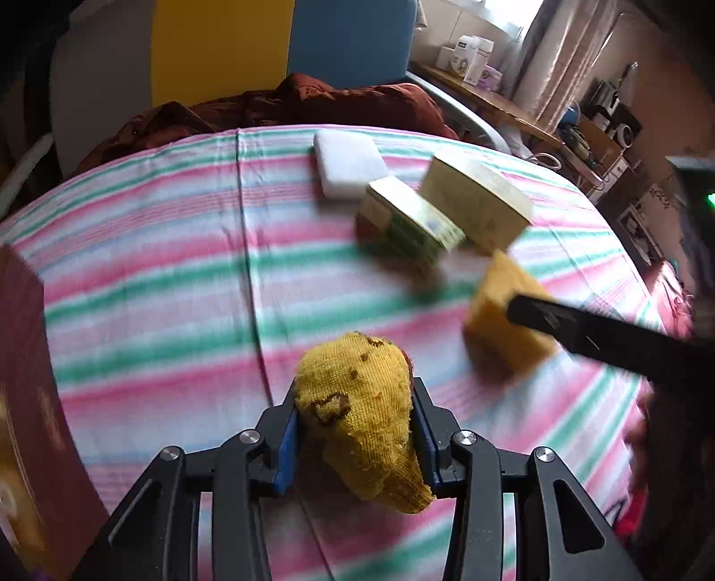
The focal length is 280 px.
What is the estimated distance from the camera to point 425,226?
16.8 centimetres

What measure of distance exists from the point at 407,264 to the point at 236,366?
12.9 centimetres

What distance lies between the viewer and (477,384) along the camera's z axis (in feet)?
0.505

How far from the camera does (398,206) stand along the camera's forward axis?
0.172 meters

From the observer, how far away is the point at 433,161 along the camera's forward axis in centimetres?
19.1

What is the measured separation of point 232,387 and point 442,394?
11.3 centimetres

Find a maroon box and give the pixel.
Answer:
(27, 380)

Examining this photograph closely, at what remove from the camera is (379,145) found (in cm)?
27.1

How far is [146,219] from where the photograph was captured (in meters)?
0.155

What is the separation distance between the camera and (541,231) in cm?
27.8

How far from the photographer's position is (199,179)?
185mm

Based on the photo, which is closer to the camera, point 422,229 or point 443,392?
point 443,392

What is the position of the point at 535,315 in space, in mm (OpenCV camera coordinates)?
(95, 2, 123)

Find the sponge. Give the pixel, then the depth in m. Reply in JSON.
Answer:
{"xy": [501, 319], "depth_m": 0.151}

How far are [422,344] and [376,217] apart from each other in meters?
0.095

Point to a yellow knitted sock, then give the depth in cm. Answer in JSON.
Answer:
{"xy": [357, 420], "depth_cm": 8.1}

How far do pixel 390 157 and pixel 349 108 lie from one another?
19.5cm

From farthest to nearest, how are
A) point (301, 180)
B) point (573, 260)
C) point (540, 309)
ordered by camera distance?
1. point (573, 260)
2. point (301, 180)
3. point (540, 309)

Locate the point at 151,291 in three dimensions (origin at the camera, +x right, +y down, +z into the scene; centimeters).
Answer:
(-12.4, -1.3, 13.2)

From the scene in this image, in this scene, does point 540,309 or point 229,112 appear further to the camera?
point 229,112
